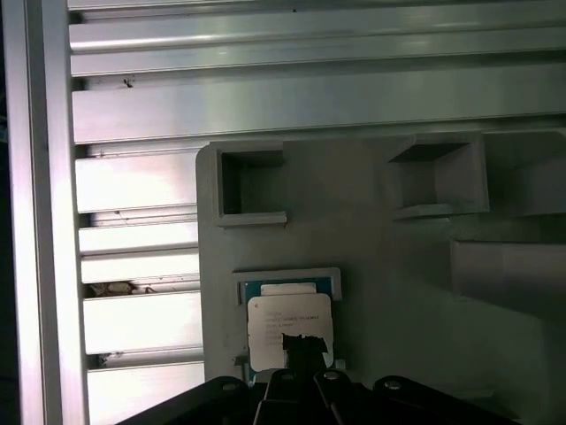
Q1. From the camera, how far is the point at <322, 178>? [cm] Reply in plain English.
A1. In this image, the depth of the point at <322, 178> is roughly 19.7 centimeters.

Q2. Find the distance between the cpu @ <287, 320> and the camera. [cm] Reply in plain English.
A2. In camera coordinates, the cpu @ <287, 320> has a depth of 17.9 centimeters.

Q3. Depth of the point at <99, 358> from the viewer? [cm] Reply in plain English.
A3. The distance from the camera to the point at <99, 358> is 19.9 centimeters.

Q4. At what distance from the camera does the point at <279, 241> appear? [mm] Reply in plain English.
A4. The point at <279, 241> lies at roughly 195 millimeters from the camera.

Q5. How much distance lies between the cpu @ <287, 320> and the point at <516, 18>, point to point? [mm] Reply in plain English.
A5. A string stretched from the cpu @ <287, 320> to the point at <516, 18> would measure 226 millimeters.

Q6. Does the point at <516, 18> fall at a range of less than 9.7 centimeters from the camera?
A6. No.

